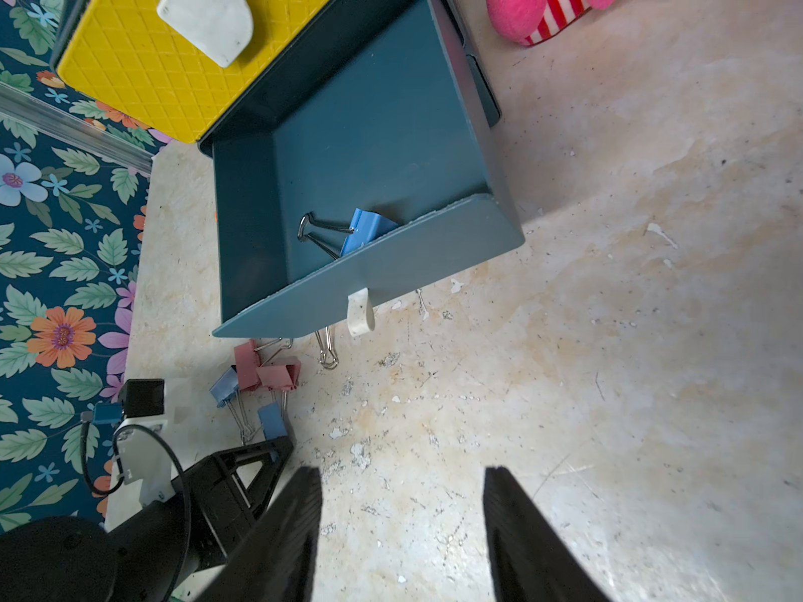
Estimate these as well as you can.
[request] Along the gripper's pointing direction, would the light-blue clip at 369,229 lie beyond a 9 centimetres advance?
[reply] yes
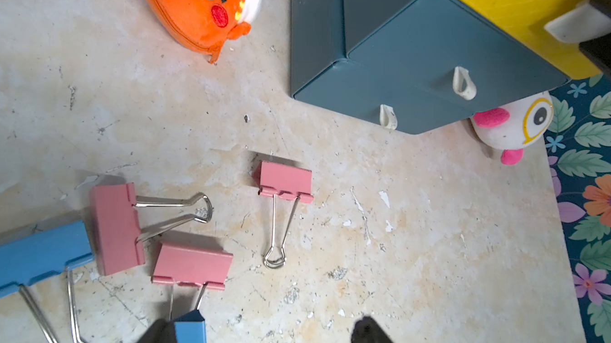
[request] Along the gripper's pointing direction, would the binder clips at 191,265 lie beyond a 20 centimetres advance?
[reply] no
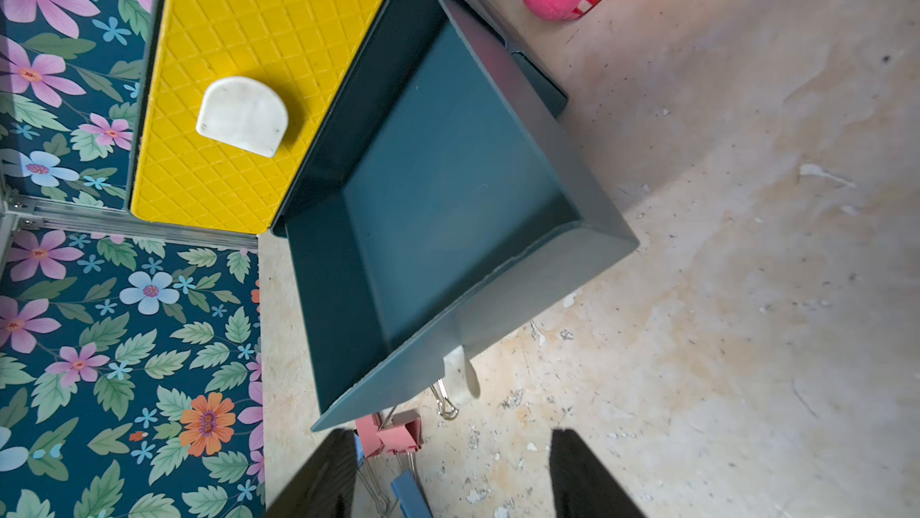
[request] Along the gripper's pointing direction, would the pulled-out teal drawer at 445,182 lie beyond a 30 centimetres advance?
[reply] no
